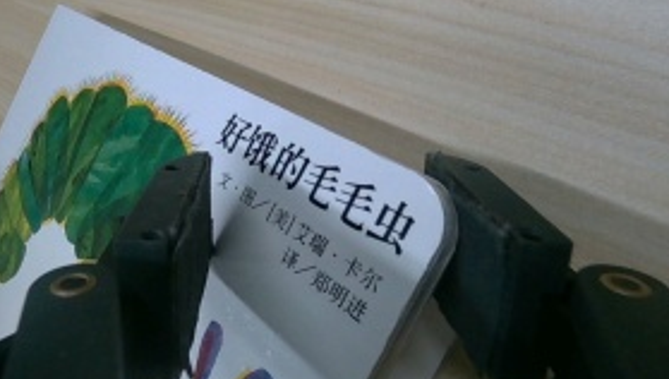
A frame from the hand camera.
Question: Point (586, 152) — depth?
Answer: Its depth is about 10.6 cm.

Question: Range to point (255, 113)?
Answer: Approximately 10.3 cm.

Question: If I'm looking through this camera, how far away is point (377, 5)?
Answer: About 13.5 cm.

